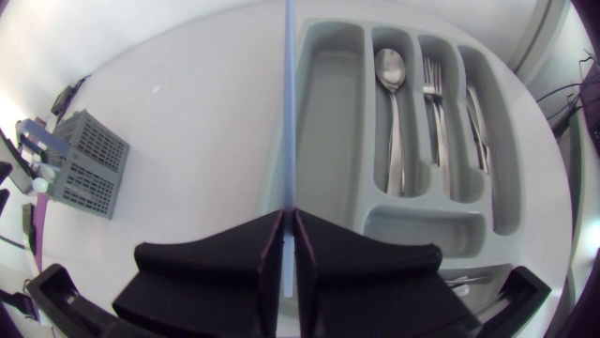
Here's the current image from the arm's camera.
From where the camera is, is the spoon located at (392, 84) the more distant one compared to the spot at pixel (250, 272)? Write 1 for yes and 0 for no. 1
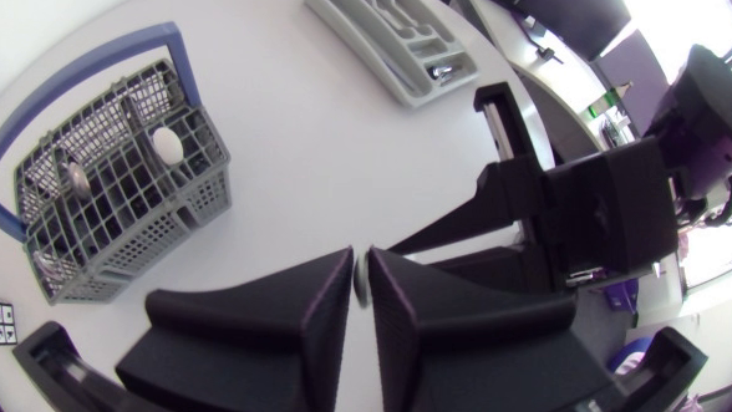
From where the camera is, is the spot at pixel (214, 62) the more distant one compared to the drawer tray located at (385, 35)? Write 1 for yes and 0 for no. 0
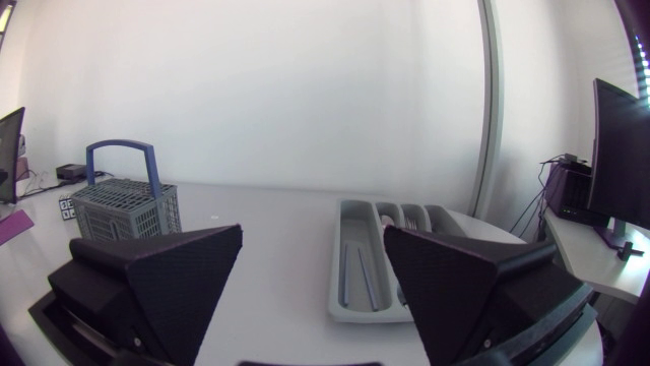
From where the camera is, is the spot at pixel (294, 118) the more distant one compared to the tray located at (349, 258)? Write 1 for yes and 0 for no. 1
